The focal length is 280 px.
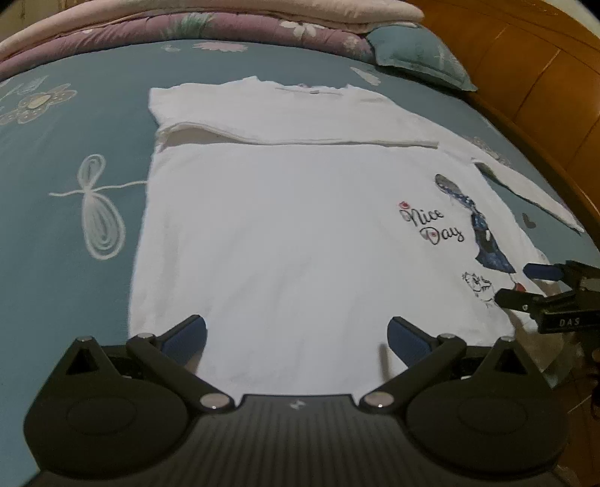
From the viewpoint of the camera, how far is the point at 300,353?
0.518 ft

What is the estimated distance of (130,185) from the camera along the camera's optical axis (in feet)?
0.68

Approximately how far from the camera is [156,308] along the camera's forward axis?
0.15 m

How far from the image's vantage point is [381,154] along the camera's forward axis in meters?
0.33

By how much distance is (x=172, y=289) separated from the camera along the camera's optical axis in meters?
0.16

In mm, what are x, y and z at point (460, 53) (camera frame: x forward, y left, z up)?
(799, -689, 844)

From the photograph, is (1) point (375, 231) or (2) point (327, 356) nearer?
(2) point (327, 356)

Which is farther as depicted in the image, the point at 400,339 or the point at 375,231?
the point at 375,231

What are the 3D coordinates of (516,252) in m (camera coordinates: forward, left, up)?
(0.283, -0.287, 0.001)

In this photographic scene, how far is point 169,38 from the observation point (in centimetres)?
60.5

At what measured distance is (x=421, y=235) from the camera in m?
0.25

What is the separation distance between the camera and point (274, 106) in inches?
14.04

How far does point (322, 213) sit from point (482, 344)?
178mm

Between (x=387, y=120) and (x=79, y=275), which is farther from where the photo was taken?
(x=387, y=120)

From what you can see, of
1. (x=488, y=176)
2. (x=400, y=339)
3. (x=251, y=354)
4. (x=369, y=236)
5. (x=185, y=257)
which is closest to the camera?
(x=400, y=339)

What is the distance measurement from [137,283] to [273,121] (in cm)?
25.8

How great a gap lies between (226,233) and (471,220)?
0.28m

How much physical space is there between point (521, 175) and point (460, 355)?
657 mm

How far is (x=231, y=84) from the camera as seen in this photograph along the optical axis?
39.1cm

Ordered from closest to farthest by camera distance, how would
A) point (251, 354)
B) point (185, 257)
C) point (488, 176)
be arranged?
point (251, 354) → point (185, 257) → point (488, 176)

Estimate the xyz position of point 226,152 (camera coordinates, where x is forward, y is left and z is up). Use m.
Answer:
(0.263, 0.071, 0.102)

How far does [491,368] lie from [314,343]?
11.2 cm

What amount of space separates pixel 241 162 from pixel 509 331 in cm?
30.7
